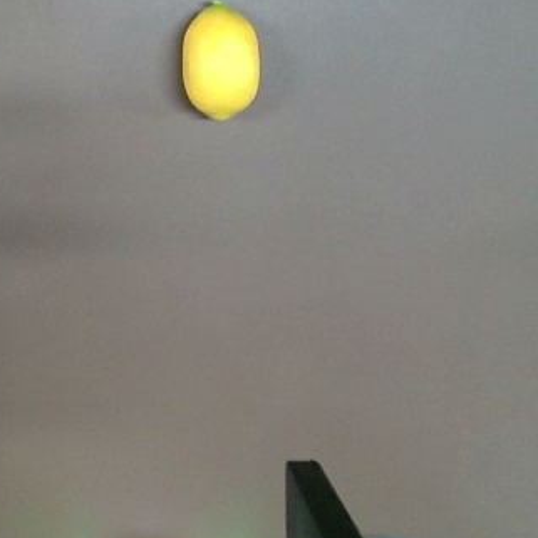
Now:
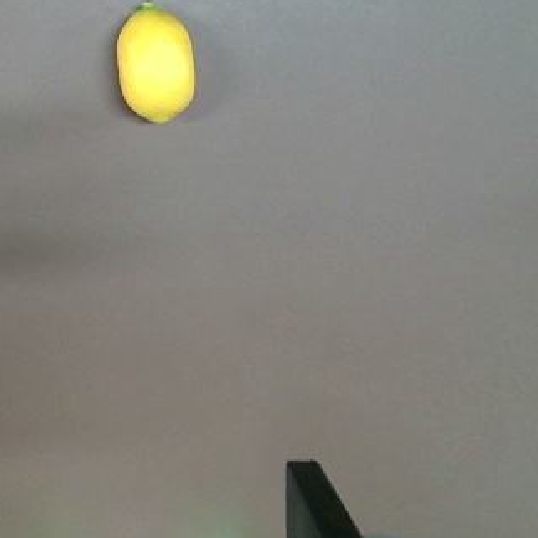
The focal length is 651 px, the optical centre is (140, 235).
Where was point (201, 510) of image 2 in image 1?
[221, 504]
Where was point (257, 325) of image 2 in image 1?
[293, 327]
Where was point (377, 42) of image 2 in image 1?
[439, 56]
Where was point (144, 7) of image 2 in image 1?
[215, 4]
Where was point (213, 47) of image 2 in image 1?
[276, 49]
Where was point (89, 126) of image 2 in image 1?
[147, 118]
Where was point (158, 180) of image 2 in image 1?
[209, 176]
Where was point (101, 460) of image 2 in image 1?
[127, 447]
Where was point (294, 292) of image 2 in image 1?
[332, 296]
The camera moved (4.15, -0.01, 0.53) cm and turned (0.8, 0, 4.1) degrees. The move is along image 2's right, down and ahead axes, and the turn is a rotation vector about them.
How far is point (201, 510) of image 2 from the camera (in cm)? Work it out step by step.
In image 1: (221, 504)
Lens distortion: small
Without the rotation = (221, 504) rotated by (-0.8, 0, -4.1) degrees = (241, 508)
Shift in x = 241 − 201 = 40 px
Pixels from centre = 241 − 140 = 101 px
Depth = (focal length × move right − pixels from centre × move ahead) / shift = (651 × 4.15 − 101 × 0.53) / 40 = (2701.65 − 53.53) / 40 = 2648.12 / 40 = 66.2 cm
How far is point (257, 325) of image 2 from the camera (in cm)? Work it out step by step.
In image 1: (293, 327)
Lens distortion: small
Without the rotation = (293, 327) rotated by (-0.8, 0, -4.1) degrees = (300, 325)
Shift in x = 300 − 257 = 43 px
Pixels from centre = 300 − 140 = 160 px
Depth = (focal length × move right − pixels from centre × move ahead) / shift = (651 × 4.15 − 160 × 0.53) / 43 = (2701.65 − 84.8) / 43 = 2616.85 / 43 = 60.9 cm
